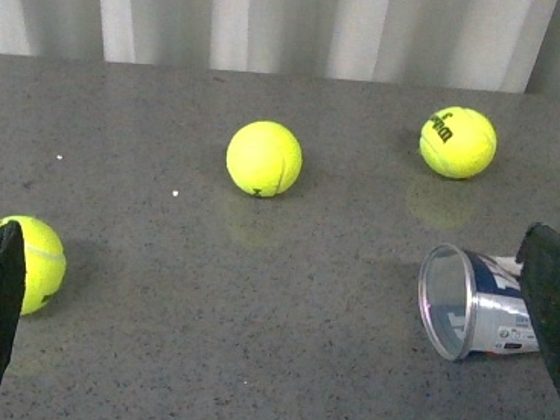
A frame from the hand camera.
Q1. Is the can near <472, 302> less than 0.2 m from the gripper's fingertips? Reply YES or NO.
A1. NO

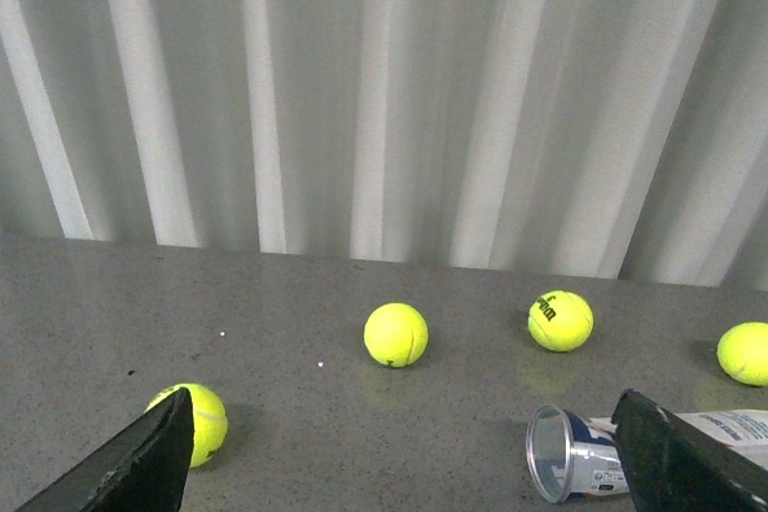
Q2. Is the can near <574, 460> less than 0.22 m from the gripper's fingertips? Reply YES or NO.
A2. NO

